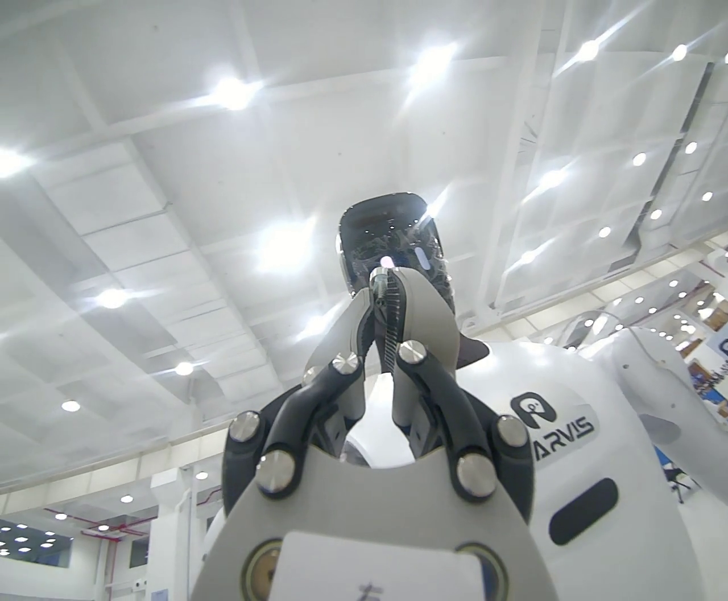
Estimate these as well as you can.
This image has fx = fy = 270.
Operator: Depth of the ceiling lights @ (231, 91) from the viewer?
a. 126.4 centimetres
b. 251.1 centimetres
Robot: b. 251.1 centimetres
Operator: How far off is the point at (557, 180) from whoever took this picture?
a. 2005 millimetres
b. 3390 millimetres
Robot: b. 3390 millimetres
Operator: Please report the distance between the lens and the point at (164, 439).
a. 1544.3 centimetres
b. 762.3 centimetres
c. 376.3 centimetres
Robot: c. 376.3 centimetres
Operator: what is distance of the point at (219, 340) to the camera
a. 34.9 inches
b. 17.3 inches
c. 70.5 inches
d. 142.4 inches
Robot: d. 142.4 inches
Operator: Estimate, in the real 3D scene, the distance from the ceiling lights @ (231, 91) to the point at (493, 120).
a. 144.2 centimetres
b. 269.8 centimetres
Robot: b. 269.8 centimetres
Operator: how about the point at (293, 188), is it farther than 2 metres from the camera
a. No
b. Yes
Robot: b. Yes
